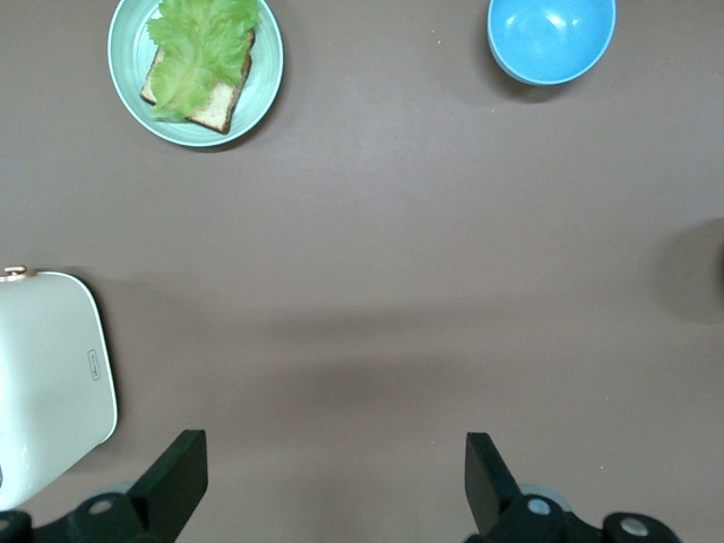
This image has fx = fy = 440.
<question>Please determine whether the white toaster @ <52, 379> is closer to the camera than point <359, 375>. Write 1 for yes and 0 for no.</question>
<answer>1</answer>
